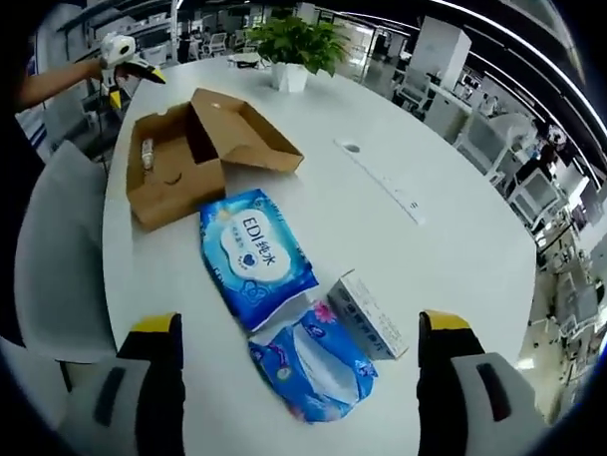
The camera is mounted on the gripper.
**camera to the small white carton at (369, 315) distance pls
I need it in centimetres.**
Approximately 20.6cm.

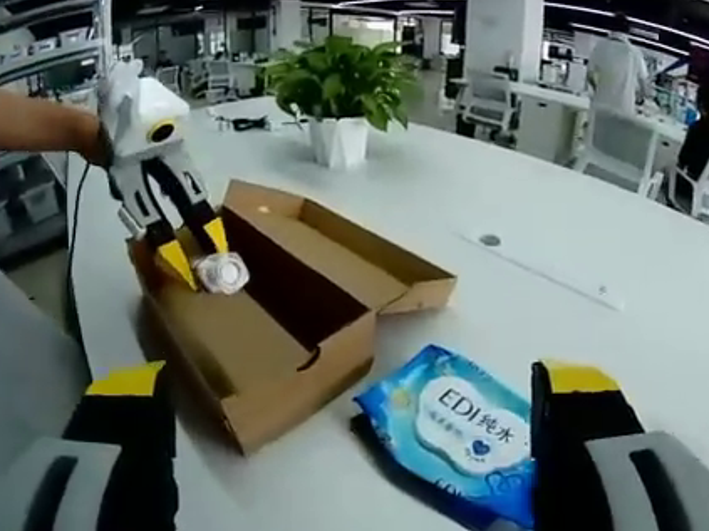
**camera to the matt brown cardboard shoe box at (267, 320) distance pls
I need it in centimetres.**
Approximately 41.6cm.

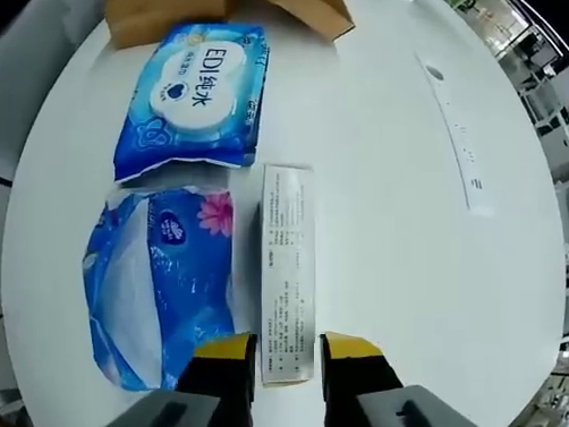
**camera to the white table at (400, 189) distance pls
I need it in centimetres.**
Approximately 21.6cm.

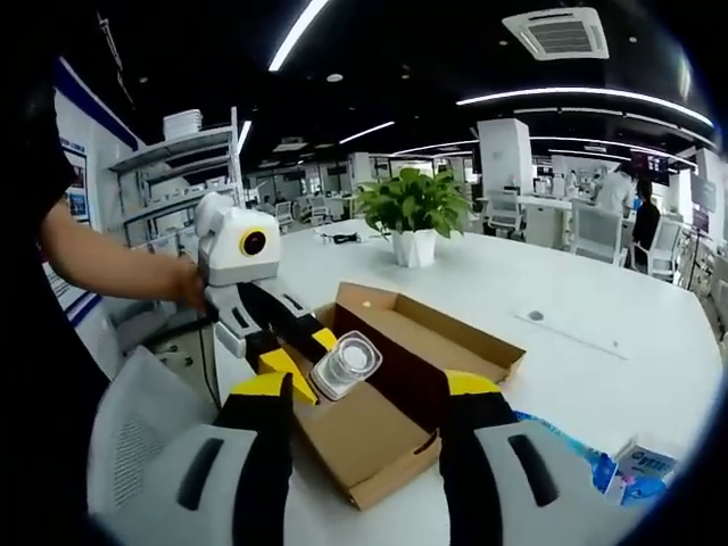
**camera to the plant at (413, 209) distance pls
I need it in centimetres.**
Approximately 65.4cm.

